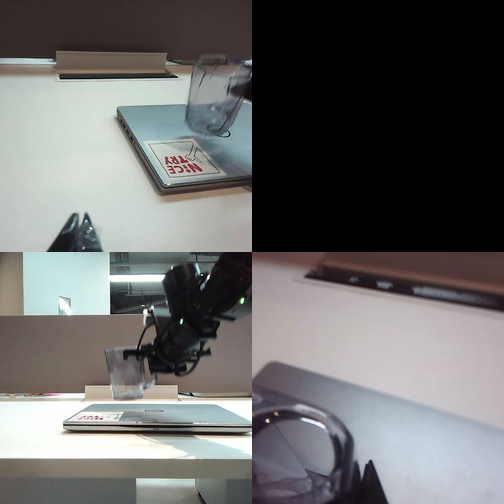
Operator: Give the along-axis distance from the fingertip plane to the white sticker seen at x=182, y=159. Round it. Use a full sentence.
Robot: Depth-wise, along the approach, the white sticker seen at x=182, y=159 lies in front of the fingers by 0.23 m.
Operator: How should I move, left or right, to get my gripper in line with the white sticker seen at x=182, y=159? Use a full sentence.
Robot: Measured against the claw, the white sticker seen at x=182, y=159 lies right.
